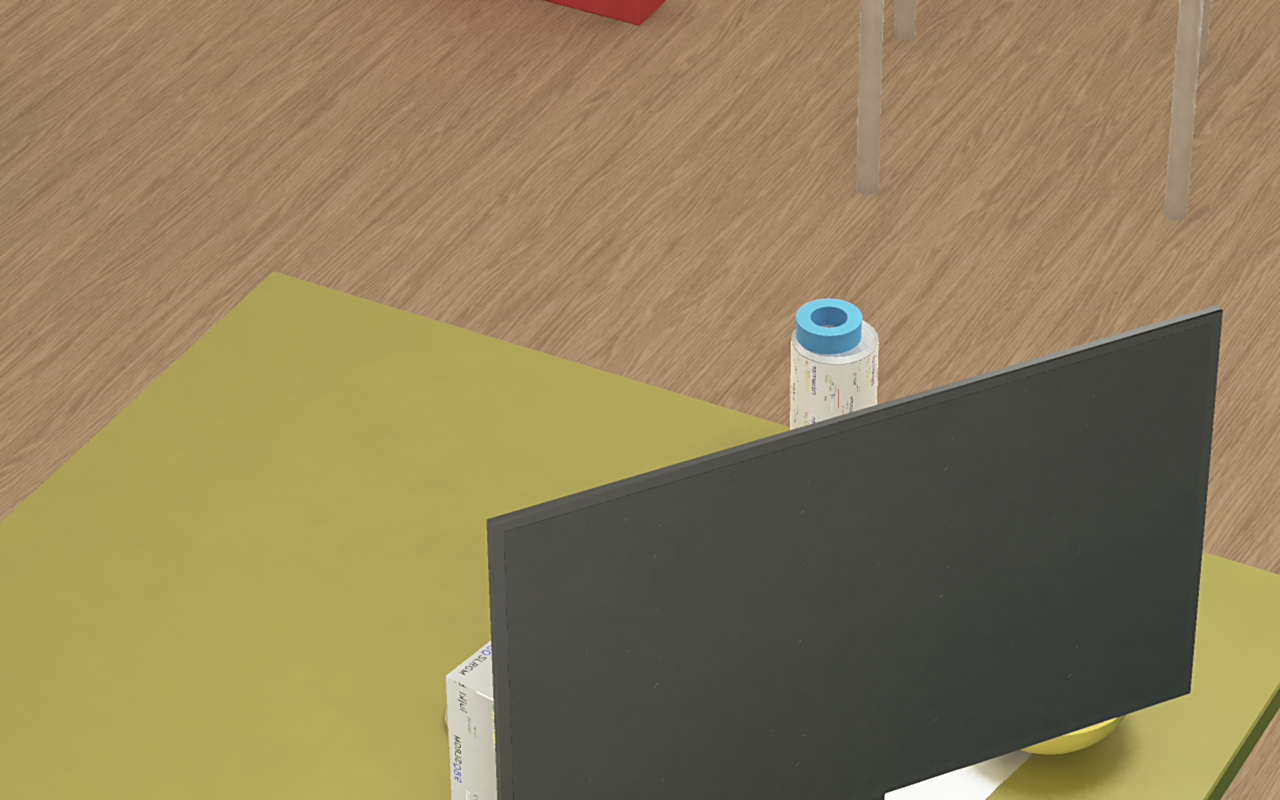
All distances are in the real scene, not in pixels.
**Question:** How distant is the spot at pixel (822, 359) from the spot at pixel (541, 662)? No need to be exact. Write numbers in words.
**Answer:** seventy-one centimetres

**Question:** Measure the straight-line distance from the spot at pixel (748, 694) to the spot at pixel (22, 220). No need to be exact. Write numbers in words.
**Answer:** two hundred thirty-six centimetres

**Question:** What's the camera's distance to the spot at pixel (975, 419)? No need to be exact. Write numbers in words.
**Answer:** two hundred ninety-nine centimetres

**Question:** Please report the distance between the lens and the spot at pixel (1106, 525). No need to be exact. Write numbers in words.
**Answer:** three hundred eleven centimetres

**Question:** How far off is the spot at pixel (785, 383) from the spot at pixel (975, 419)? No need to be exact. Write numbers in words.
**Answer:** one hundred ninety-one centimetres

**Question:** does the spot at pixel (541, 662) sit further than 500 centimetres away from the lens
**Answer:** no

